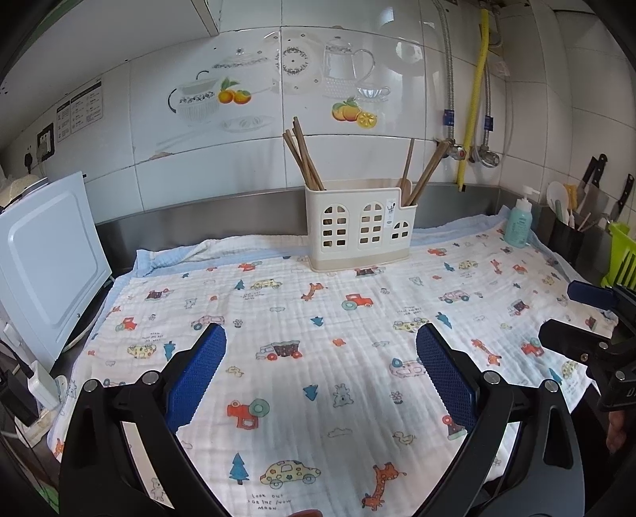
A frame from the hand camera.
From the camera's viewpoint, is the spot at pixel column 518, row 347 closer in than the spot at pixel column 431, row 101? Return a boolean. true
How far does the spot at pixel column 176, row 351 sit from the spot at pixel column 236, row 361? Approximately 8.9 centimeters.
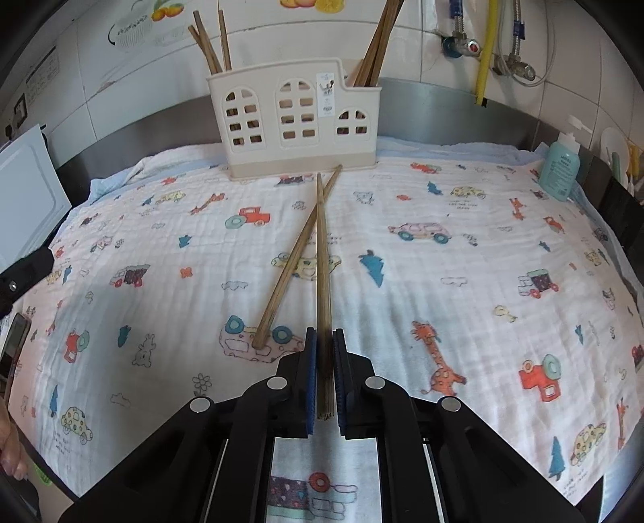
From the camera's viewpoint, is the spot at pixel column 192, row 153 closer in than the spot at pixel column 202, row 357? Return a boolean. false
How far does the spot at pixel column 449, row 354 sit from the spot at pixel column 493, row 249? Approximately 12.1 centimeters.
